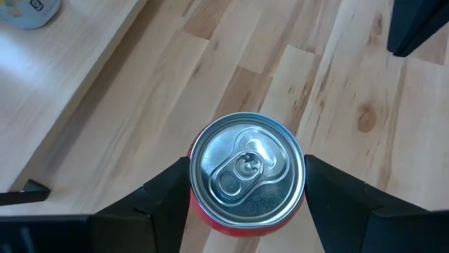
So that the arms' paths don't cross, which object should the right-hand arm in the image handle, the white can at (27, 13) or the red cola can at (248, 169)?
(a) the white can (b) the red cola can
(b)
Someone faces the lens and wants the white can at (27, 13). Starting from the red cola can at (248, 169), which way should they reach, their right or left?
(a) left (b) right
(b)
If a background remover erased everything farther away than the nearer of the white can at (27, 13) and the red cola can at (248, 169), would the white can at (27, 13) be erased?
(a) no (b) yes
(b)
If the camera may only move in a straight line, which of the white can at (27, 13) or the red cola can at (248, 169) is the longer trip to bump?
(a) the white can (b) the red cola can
(a)
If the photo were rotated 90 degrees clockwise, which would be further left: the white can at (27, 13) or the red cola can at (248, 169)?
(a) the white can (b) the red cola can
(b)
